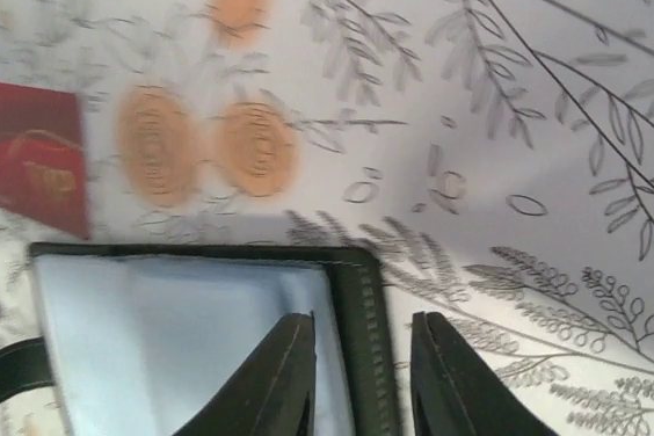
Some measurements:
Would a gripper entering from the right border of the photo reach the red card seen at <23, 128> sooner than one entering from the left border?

no

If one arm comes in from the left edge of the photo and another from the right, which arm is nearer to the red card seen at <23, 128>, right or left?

left

